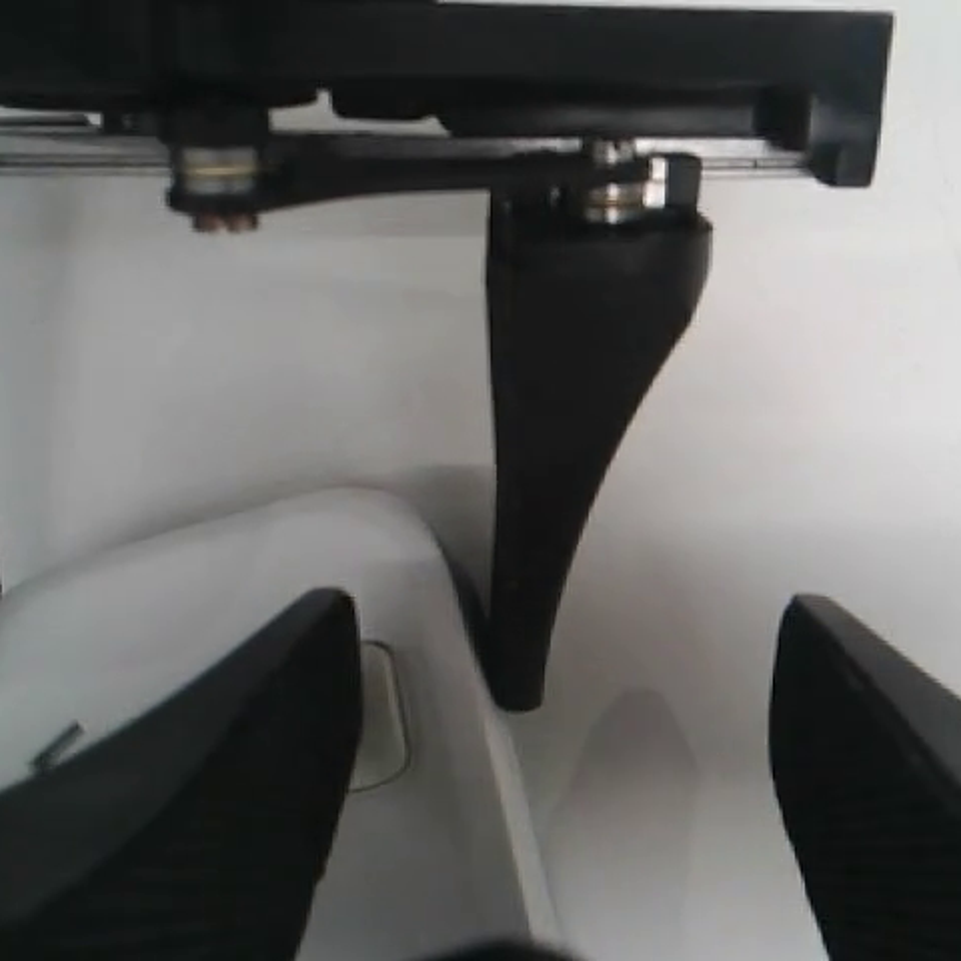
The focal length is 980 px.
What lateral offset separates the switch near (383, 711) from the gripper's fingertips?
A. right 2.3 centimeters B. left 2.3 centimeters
B
